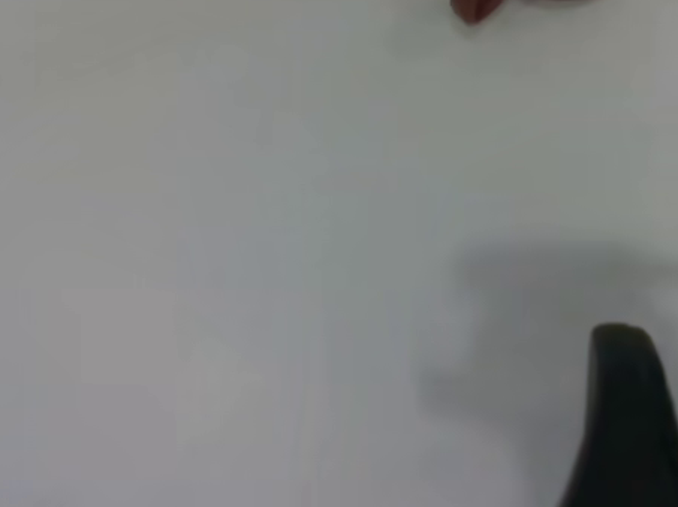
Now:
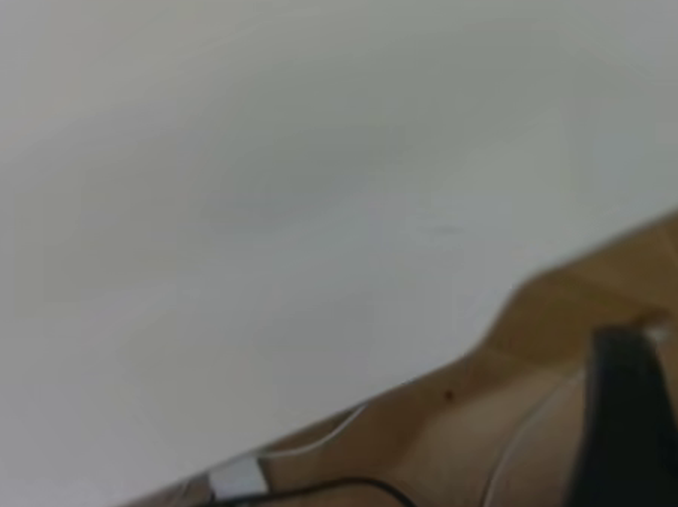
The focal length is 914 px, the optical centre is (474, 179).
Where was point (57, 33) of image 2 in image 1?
[339, 160]
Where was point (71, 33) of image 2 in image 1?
[350, 160]
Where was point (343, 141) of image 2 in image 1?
[600, 266]
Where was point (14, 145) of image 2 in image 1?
[312, 267]
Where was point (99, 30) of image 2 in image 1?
[375, 157]
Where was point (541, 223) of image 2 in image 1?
out of view
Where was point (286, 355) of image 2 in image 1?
[557, 466]
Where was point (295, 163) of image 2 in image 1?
[557, 288]
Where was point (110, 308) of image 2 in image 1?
[405, 417]
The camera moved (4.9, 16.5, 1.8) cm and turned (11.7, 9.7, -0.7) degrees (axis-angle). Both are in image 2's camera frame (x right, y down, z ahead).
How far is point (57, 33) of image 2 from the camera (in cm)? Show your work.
Same point in image 1: (339, 160)
Lens distortion: small
Corrected for the turn = (339, 160) rotated by (-11.7, -9.7, 0.7) degrees = (170, 349)
Disparity in y = 349 − 33 = 316 px
Pixels from centre = 349 − 179 = 170 px
Depth = (focal length × move down − pixels from centre × move ahead) ÷ disparity = (914 × 16.5 − 170 × 1.8) ÷ 316 = (15081 − 306) ÷ 316 = 14775 ÷ 316 = 46.8 cm
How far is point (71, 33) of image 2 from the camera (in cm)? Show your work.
Same point in image 1: (350, 160)
Lens distortion: small
Corrected for the turn = (350, 160) rotated by (-11.7, -9.7, 0.7) degrees = (182, 349)
Disparity in y = 349 − 33 = 316 px
Pixels from centre = 349 − 179 = 170 px
Depth = (focal length × move down − pixels from centre × move ahead) ÷ disparity = (914 × 16.5 − 170 × 1.8) ÷ 316 = (15081 − 306) ÷ 316 = 14775 ÷ 316 = 46.8 cm
